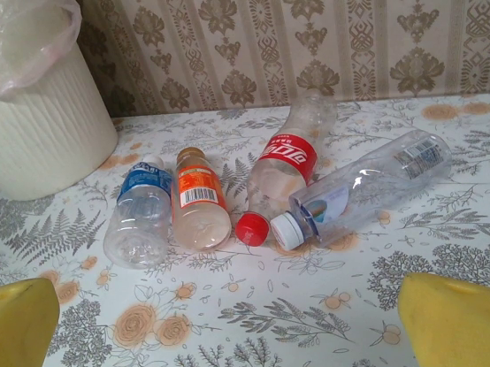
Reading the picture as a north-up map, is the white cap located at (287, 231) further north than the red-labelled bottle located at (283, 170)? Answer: no
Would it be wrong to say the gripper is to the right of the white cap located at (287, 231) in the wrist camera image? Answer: yes
